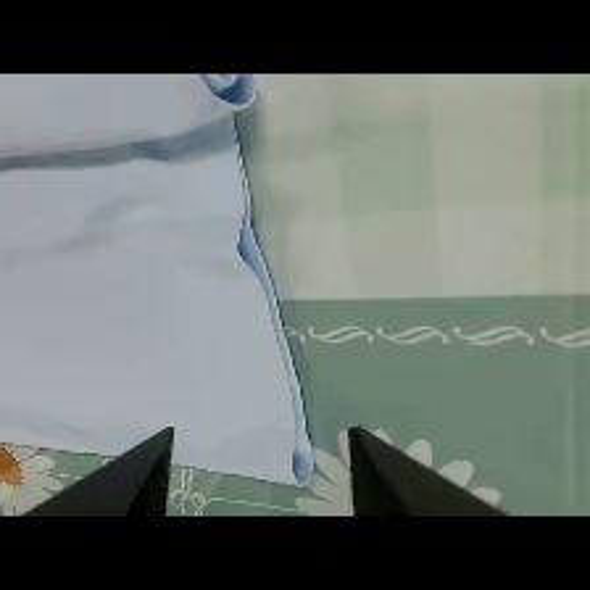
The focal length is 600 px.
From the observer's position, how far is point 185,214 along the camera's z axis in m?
0.317

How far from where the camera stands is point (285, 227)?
0.296 metres

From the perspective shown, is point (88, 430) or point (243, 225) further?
point (88, 430)

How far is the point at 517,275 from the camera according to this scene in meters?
0.261

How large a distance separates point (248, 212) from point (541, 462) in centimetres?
18.7

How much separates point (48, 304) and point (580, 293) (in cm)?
30.0

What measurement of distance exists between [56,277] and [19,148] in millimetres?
78

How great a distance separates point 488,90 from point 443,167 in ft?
0.108

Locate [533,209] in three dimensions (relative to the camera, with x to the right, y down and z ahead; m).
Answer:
(0.113, -0.048, 0.247)

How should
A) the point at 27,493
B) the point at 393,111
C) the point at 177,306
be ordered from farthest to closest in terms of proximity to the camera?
the point at 27,493, the point at 177,306, the point at 393,111

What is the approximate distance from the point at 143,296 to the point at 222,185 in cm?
8.8

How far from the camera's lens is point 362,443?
0.179 metres

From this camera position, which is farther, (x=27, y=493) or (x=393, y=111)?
(x=27, y=493)

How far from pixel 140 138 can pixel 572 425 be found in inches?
9.85

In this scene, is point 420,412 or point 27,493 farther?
point 27,493

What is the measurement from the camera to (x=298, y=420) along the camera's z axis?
33.9 cm

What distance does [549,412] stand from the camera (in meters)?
0.280

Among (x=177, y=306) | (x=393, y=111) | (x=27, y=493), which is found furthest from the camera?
(x=27, y=493)

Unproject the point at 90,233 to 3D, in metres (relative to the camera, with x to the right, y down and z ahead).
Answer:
(-0.095, -0.055, 0.348)

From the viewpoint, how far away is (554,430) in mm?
283

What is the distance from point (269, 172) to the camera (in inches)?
11.33

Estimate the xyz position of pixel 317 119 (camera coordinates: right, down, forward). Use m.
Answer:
(0.027, -0.092, 0.267)

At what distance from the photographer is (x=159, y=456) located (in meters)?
0.171
